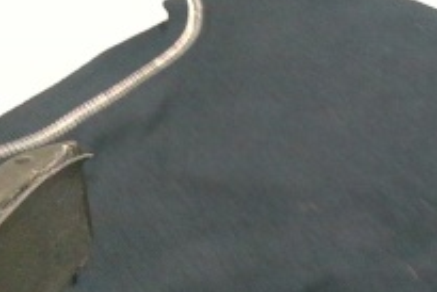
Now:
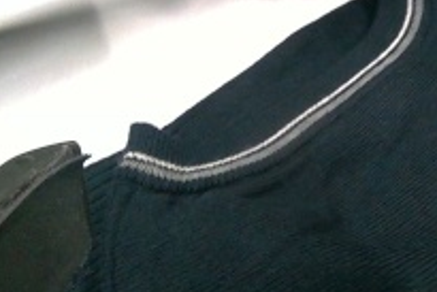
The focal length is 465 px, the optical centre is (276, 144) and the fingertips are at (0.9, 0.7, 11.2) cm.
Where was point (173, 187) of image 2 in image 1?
out of view
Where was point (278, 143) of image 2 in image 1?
[54, 129]
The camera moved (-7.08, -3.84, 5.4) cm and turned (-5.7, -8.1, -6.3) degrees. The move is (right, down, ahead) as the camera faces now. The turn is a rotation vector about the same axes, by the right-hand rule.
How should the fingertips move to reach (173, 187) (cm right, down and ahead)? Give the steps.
Match in image 1: out of view, so can't triangulate
Depth by eye ≈ 15.7 cm
Right of the camera = (x - centre x) * depth / focal length = (173 - 276) * 15.7 / 465 = -3.5 cm
Down from the camera = (y - centre y) * depth / focal length = (187 - 144) * 15.7 / 465 = 1.5 cm
From the fingertips = (right, down, depth) - fingertips = (-3.5, 1.5, 15.7) - (0.9, 0.7, 11.2) = (-4.4, 0.8, 4.5) cm
Between the fingers? no
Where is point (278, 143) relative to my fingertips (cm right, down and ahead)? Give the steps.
Match in image 1: (54, 129)
Lens distortion: small
With the camera's turn undone = (54, 129) rotated by (5.7, 8.1, 6.3) degrees = (133, 65)
Shift in x = 133 - 278 = -145 px
Pixels from centre = 133 - 276 = -143 px
Depth = (focal length * move right - pixels from centre * move ahead) / shift = (465 * (-7.08) - (-143) * 5.4) / (-145) = (-3292.2 - (-772.2)) / (-145) = -2520 / (-145) = 17.4 cm
Right of the camera = (x - centre x) * depth / focal length = (278 - 276) * 17.4 / 465 = 0.1 cm
Down from the camera = (y - centre y) * depth / focal length = (143 - 144) * 17.4 / 465 = 0.0 cm
From the fingertips = (right, down, depth) - fingertips = (0.1, 0.0, 17.4) - (0.9, 0.7, 11.2) = (-0.8, -0.7, 6.2) cm
Between the fingers? no
